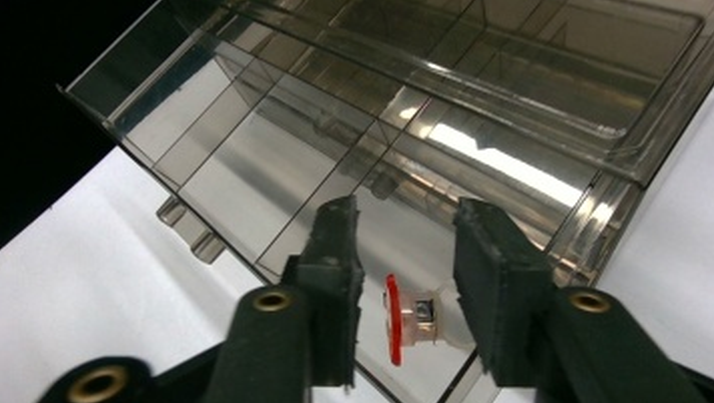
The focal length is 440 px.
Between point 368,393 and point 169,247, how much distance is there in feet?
0.502

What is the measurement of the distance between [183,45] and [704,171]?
26.6cm

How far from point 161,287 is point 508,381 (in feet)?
0.750

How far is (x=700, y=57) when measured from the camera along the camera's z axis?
0.107m

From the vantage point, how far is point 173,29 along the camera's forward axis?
230 millimetres

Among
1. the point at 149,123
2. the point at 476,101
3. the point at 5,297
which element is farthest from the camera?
the point at 149,123

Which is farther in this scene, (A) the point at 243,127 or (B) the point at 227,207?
(A) the point at 243,127

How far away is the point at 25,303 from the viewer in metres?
0.283

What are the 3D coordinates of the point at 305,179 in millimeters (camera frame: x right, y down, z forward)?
(-30, -13, 262)

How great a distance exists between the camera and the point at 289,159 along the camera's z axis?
274 millimetres

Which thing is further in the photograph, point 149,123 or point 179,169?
point 149,123

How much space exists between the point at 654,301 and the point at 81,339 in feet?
0.970

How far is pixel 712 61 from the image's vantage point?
106 mm

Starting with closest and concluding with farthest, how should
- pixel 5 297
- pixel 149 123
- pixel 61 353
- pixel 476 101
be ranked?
pixel 476 101
pixel 61 353
pixel 5 297
pixel 149 123

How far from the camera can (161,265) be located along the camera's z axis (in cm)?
26.4

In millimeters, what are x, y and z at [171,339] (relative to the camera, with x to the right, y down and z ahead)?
(-100, 74, 236)

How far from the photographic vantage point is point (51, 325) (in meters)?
0.267

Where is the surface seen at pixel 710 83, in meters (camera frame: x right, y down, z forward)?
(0.087, -0.029, 0.104)

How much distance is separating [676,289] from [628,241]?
2.6cm

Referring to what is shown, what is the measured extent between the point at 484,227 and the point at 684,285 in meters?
0.143

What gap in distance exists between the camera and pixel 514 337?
0.240 feet

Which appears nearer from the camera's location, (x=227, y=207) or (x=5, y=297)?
(x=227, y=207)

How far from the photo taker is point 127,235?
0.284m
